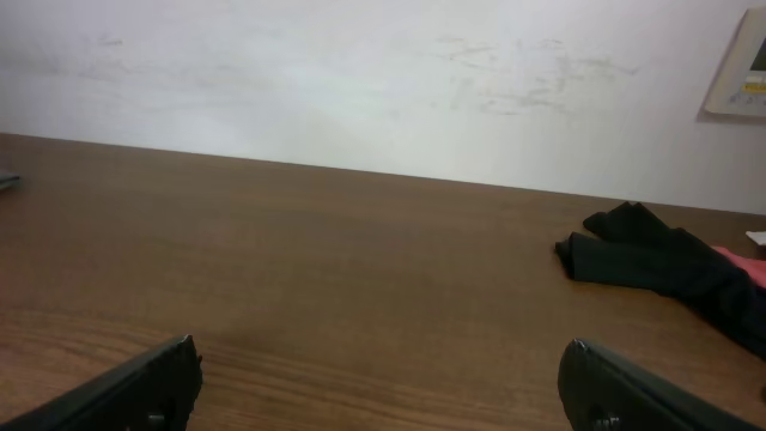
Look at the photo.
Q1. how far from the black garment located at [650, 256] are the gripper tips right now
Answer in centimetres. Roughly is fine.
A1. 43

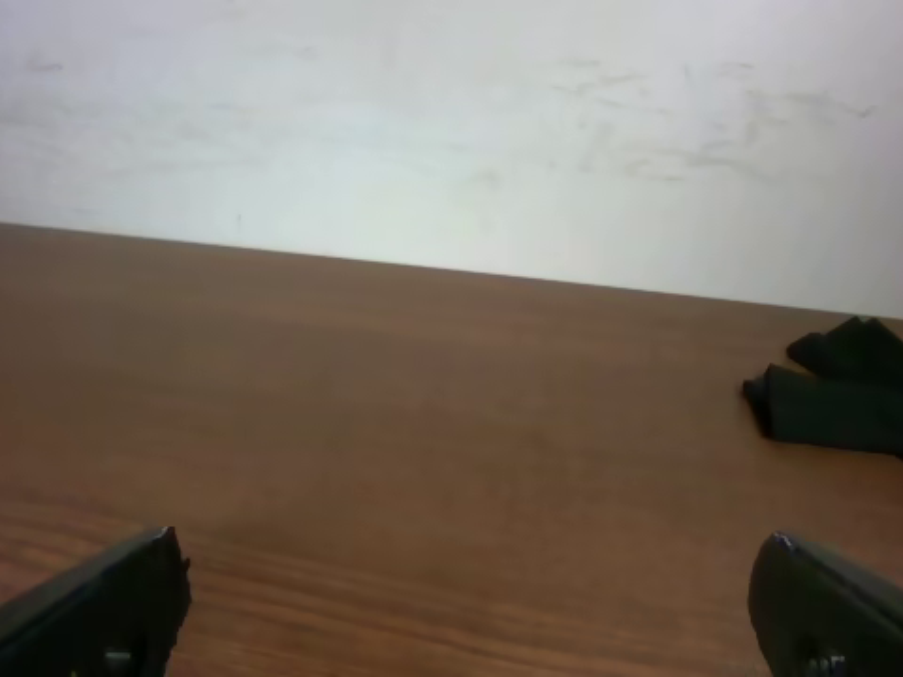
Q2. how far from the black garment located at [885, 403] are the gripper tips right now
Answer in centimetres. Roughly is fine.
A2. 42

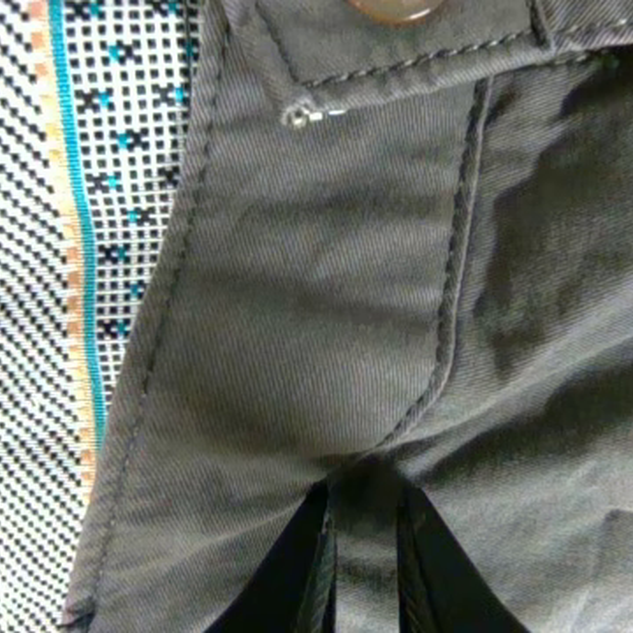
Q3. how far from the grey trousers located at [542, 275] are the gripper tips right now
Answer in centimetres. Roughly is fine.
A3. 5

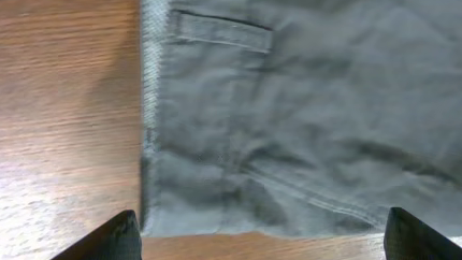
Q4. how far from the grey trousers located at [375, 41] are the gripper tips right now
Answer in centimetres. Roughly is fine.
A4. 11

